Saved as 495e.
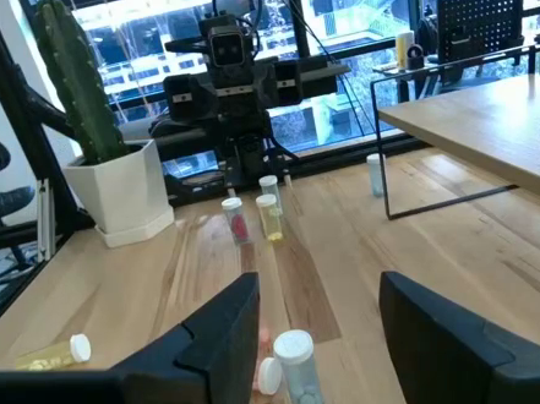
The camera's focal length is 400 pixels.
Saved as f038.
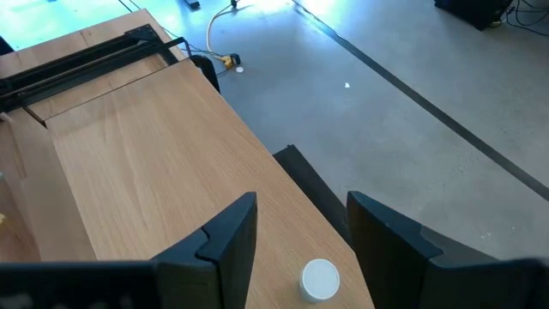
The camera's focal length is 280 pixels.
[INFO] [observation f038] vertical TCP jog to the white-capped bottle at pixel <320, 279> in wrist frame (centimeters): down: 9.1
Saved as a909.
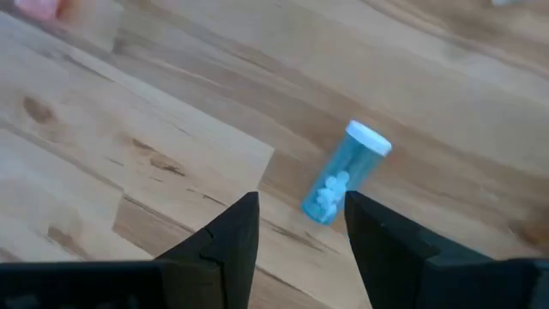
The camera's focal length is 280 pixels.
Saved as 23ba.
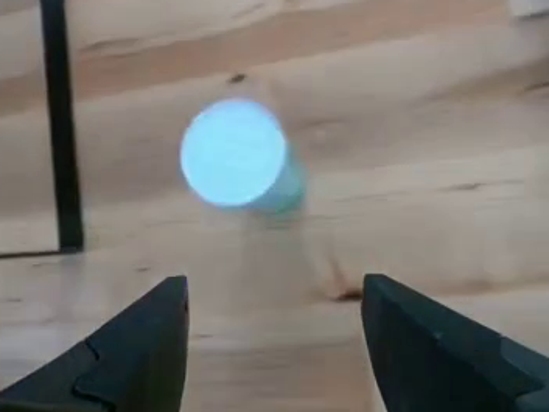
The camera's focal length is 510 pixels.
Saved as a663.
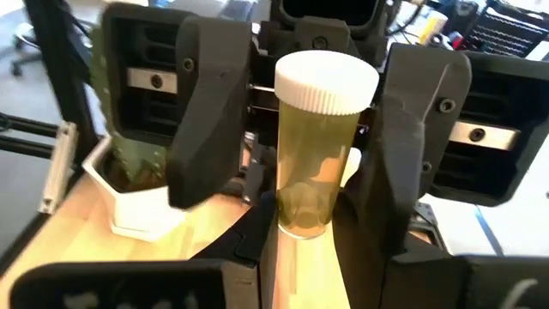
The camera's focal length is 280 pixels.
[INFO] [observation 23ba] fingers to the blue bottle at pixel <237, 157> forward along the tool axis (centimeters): 2.4
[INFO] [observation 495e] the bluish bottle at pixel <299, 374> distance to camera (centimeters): 26.0
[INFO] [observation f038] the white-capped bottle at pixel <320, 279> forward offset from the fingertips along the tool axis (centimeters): 5.2
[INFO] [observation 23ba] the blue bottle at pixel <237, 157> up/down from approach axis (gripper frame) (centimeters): up: 2.4
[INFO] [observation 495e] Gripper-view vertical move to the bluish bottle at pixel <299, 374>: down
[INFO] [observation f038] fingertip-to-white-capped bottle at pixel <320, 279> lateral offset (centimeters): right: 1.7
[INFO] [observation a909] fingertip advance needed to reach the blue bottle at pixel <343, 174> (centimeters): 6.3
